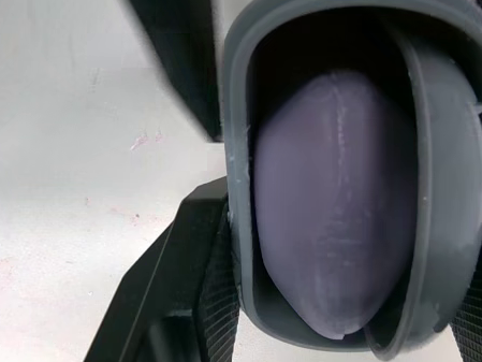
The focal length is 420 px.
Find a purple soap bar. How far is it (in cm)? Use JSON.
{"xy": [334, 174], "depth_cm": 5.8}
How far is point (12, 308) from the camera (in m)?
0.15
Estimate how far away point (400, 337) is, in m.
0.06
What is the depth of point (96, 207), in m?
0.14
